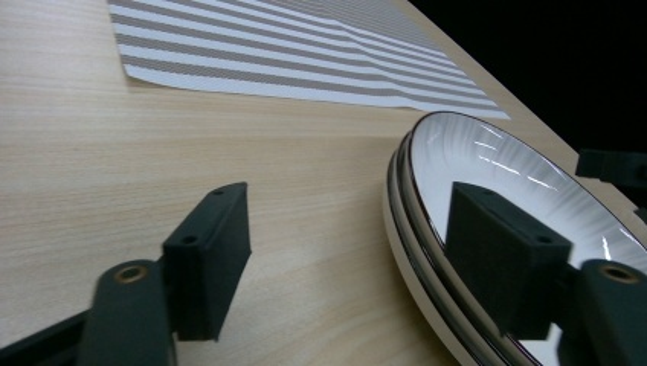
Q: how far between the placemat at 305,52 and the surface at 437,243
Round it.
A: 0.22 m.
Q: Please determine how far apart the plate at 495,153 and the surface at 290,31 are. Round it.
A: 0.21 m.
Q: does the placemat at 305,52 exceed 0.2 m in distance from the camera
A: Yes.
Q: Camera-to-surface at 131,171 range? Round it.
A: 0.14 m.
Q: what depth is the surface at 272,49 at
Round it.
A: 0.27 m.
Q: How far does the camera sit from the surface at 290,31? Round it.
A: 0.31 m.
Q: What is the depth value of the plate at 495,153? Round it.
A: 0.23 m.
